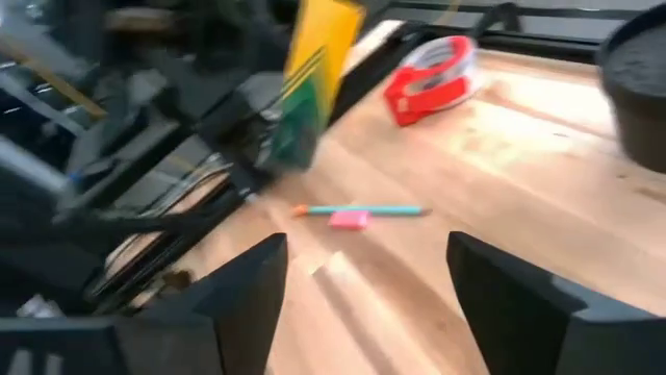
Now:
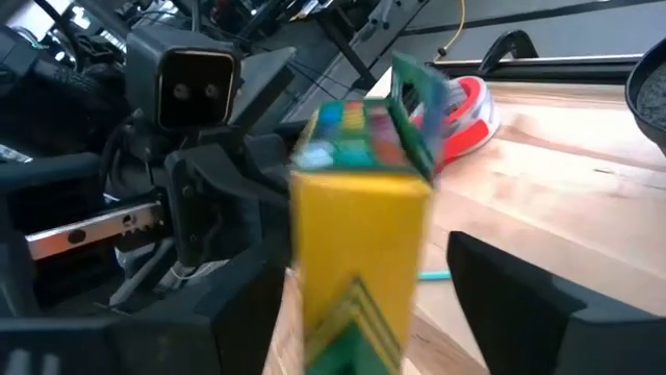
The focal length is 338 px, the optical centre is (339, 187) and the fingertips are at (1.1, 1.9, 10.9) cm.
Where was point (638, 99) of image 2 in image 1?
[606, 65]
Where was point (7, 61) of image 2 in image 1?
out of view
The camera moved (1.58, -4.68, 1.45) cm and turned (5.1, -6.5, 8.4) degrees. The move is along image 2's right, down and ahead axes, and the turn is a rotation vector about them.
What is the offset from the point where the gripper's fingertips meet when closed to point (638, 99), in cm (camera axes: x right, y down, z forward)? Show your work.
Match in image 1: (606, 65)
Lens distortion: small
Corrected for the turn = (606, 65) rotated by (-5.1, 6.5, -8.4) degrees = (643, 45)
Disparity in y = 45 − 99 = -54 px
Pixels from centre = 45 − 187 = -142 px
Depth = (focal length × move down − pixels from centre × move ahead) / disparity = (338 × (-4.68) − (-142) × 1.45) / (-54) = (-1581.84 − (-205.9)) / (-54) = -1375.94 / (-54) = 25.5 cm
Right of the camera ≈ 22.9 cm
Down from the camera ≈ -6.7 cm
From the fingertips = (right, down, depth) − fingertips = (22.9, -6.7, 25.5) − (1.1, 1.9, 10.9) = (21.8, -8.6, 14.6) cm
Between the fingers? no
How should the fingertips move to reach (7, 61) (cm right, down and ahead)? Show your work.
Match in image 1: out of view, so can't triangulate
Depth by eye ≈ 17.4 cm
Right of the camera ≈ -17.3 cm
Down from the camera ≈ -6.5 cm
From the fingertips = (right, down, depth) − fingertips = (-17.3, -6.5, 17.4) − (1.1, 1.9, 10.9) = (-18.4, -8.4, 6.5) cm
Between the fingers? no
